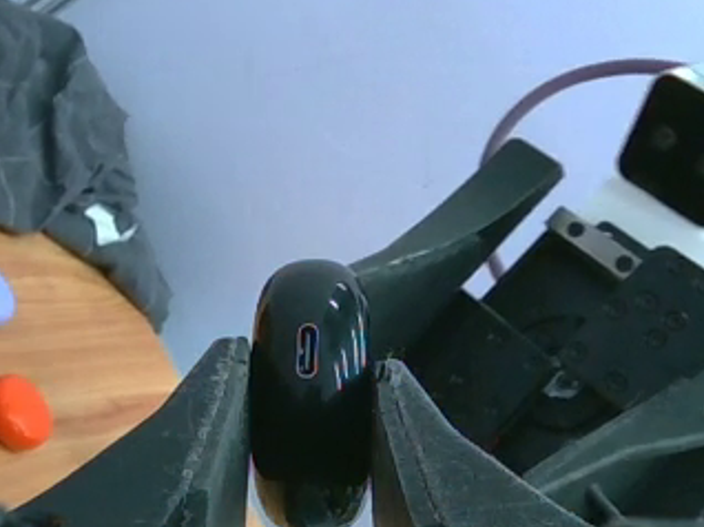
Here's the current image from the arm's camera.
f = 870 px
**Question:** camera to the point at x=264, y=311 distance pls
Report lengths in cm. Leave out the unit.
**Answer:** 14

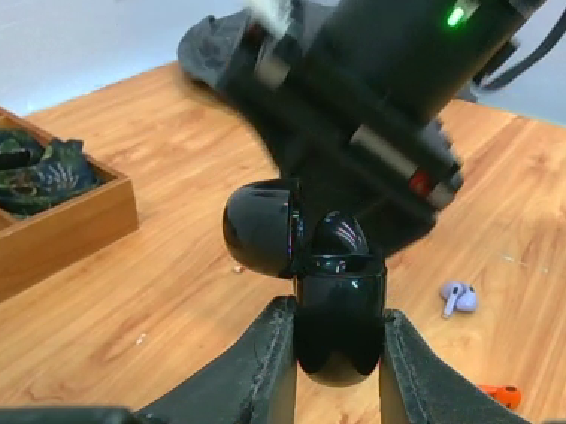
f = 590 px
**Question:** camera to the point at x=220, y=218 distance pls
Report lengths in cm. Leave out the unit.
**Answer:** 51

